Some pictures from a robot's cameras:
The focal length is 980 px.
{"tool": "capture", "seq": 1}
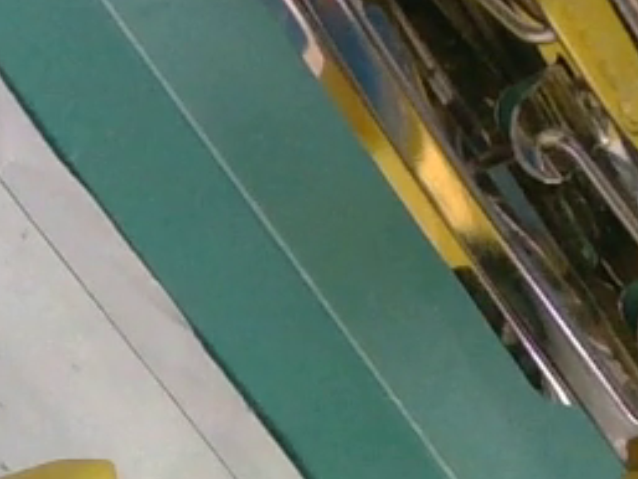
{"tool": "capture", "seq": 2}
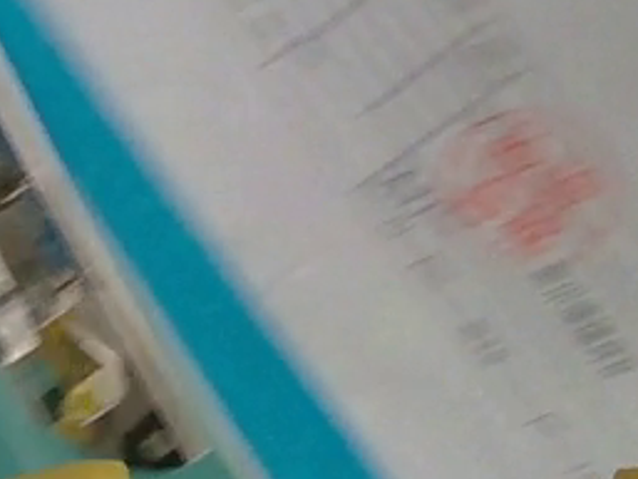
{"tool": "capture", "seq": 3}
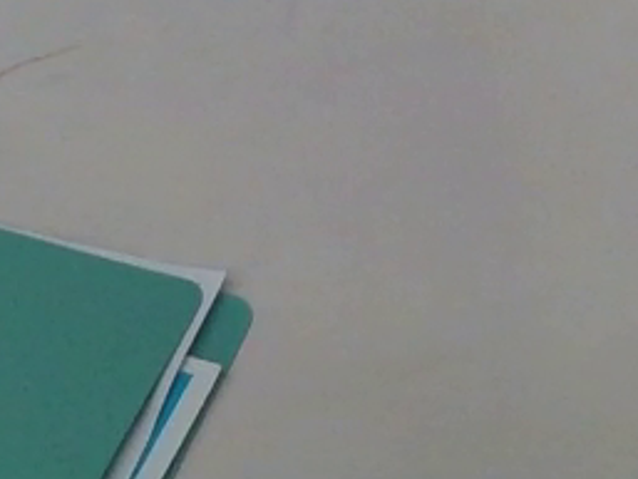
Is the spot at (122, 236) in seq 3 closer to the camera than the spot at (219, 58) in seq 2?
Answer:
No
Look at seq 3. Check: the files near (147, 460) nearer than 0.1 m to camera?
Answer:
No
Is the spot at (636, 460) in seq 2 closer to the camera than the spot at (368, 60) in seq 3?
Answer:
Yes
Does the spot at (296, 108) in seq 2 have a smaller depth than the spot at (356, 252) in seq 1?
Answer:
No
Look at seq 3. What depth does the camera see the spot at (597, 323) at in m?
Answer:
0.189
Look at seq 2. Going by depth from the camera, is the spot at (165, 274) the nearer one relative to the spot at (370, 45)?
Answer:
No
